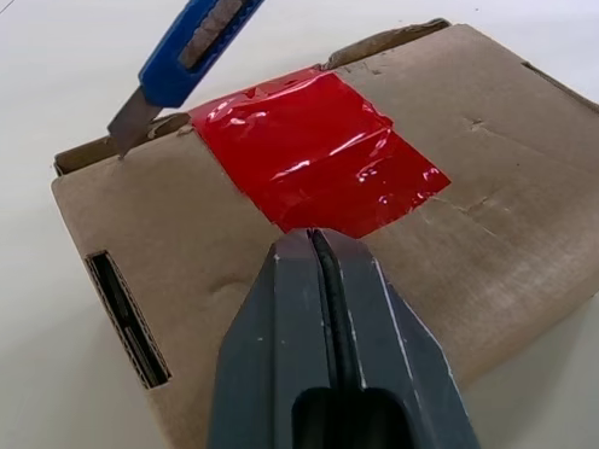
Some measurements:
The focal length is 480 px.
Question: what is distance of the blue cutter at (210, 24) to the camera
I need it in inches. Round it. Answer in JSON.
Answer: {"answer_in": 4}

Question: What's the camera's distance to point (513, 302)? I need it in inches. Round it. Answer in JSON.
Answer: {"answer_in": 4}

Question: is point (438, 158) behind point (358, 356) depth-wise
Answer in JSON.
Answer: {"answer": true}

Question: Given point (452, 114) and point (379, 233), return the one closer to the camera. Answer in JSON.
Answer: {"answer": "point (379, 233)"}

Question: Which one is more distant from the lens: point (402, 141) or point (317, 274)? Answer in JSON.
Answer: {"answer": "point (402, 141)"}

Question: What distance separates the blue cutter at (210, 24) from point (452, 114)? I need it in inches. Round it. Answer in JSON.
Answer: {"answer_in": 3}

